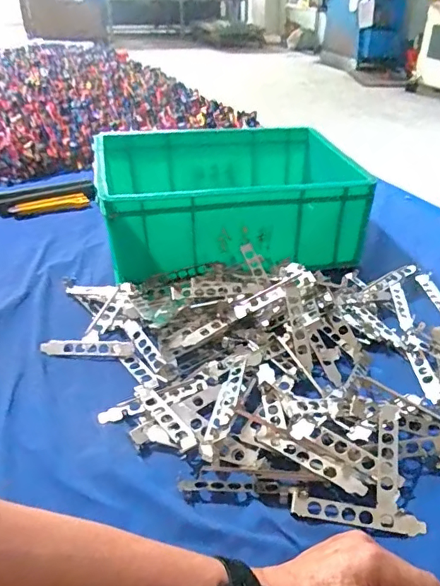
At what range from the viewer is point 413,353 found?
1.959 ft

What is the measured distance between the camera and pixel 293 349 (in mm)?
599

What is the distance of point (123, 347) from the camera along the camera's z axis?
622mm

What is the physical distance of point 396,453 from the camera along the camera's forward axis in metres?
0.442

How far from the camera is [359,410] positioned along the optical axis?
49.0cm

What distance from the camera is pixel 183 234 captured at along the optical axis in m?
0.733

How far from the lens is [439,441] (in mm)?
456

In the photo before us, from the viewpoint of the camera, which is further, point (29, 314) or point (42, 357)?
point (29, 314)

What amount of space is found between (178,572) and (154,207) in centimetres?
50.5

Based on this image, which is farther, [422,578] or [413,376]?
[413,376]

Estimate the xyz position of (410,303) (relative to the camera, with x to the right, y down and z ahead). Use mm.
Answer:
(290, 17, 714)

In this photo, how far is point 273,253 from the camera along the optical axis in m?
0.777

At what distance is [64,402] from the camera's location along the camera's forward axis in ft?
1.833

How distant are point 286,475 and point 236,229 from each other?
409 millimetres

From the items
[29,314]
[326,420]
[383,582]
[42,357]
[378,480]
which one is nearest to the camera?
[383,582]

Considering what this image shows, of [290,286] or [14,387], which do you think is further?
[290,286]

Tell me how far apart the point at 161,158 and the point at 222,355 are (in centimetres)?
49.5

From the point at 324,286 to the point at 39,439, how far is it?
397 millimetres

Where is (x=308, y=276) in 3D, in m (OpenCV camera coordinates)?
(0.119, -0.019, 0.641)

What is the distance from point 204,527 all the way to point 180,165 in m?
0.728

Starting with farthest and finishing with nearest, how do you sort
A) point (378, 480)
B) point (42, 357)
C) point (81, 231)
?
point (81, 231)
point (42, 357)
point (378, 480)

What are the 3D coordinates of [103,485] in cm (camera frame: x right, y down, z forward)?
(-10.8, 18.2, 44.5)

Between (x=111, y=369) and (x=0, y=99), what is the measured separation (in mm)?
1457
